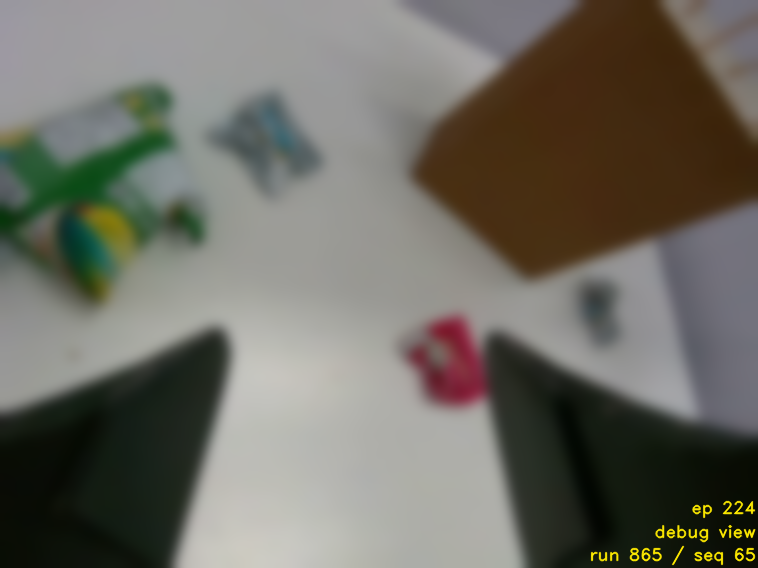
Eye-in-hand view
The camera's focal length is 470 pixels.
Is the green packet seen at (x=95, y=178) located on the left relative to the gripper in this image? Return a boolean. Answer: True
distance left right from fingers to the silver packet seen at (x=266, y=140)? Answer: Left 92 mm
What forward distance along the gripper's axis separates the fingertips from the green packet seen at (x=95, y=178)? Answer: 168 mm
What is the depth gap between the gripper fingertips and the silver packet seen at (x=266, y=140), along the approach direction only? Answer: 293 mm
